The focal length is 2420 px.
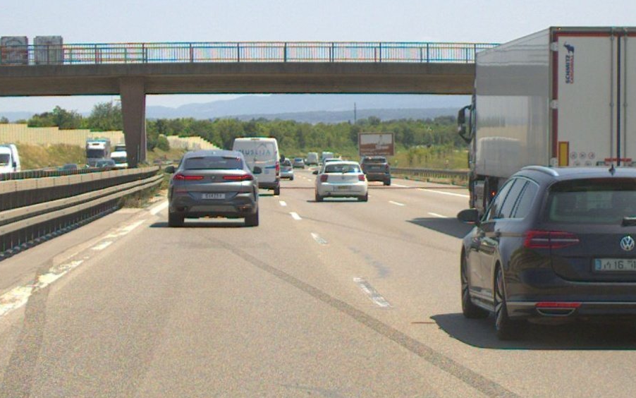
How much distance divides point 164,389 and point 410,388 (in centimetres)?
158

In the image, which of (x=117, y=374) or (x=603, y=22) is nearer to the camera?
(x=117, y=374)

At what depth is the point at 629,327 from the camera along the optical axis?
1765 centimetres

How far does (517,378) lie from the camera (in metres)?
16.3

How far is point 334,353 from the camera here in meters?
18.3

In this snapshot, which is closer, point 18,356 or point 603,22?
point 18,356

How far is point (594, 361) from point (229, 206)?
33.3 m

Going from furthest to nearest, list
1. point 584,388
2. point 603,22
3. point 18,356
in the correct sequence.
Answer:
point 603,22, point 18,356, point 584,388

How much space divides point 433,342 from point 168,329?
256 centimetres

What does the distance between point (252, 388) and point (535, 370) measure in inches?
101

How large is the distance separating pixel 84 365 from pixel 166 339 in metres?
2.46

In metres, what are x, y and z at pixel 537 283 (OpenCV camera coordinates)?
(1.70, 0.65, 18.81)

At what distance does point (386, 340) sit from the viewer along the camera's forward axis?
19430 millimetres

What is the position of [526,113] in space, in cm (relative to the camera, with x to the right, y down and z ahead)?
(454, -186, 5284)

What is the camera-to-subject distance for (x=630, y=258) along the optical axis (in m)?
17.5

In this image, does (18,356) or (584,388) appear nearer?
(584,388)

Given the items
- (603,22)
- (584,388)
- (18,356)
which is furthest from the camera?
(603,22)

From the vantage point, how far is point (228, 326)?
2087 centimetres

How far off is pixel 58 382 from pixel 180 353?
94.1 inches

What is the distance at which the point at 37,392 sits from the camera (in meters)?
15.2

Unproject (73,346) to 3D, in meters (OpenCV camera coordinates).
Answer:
(-1.90, 1.14, 18.70)

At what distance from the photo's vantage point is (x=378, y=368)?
17.1 m

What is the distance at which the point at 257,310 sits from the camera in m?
23.1
